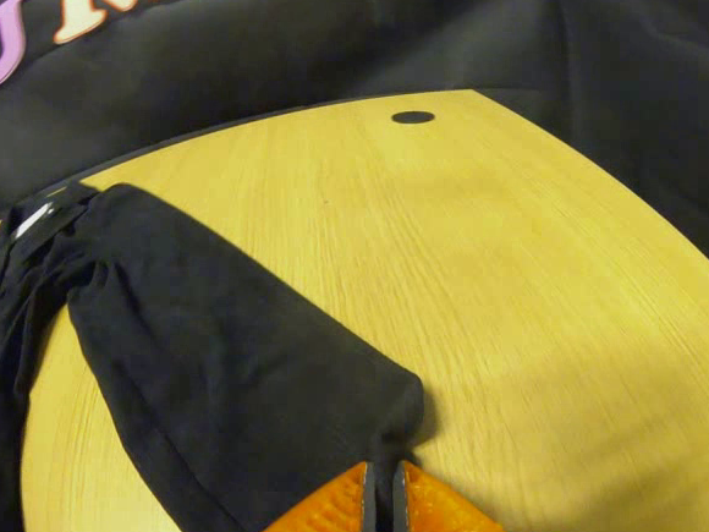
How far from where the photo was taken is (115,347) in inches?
8.43

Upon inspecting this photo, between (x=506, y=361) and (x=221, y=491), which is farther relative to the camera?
(x=506, y=361)

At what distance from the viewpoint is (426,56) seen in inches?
28.03

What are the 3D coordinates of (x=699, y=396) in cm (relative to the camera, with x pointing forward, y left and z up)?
(14.1, -18.0, -6.5)

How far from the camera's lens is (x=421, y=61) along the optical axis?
719mm

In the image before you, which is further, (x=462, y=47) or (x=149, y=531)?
(x=462, y=47)

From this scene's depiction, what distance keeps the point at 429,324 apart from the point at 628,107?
2.396 feet

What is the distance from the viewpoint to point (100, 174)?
551mm

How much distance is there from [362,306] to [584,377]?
12.5 cm

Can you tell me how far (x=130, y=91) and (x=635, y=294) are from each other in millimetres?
893

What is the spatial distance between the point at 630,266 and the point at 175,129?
826mm

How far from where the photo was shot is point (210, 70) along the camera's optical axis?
67.5 centimetres

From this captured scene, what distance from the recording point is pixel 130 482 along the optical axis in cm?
14.7

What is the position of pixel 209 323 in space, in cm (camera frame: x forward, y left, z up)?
(21.9, 8.3, -3.4)

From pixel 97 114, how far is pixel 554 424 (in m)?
0.946

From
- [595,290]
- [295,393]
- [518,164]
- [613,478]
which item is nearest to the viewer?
[613,478]

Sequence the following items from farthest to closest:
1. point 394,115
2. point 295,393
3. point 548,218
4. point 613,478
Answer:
point 394,115, point 548,218, point 295,393, point 613,478

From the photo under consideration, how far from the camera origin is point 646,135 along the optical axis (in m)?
0.575

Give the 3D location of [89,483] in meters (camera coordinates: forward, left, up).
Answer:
(0.146, 0.143, -0.117)

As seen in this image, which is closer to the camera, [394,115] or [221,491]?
[221,491]

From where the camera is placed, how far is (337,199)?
12.66 inches

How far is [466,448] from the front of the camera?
0.147 m

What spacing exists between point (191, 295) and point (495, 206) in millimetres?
226
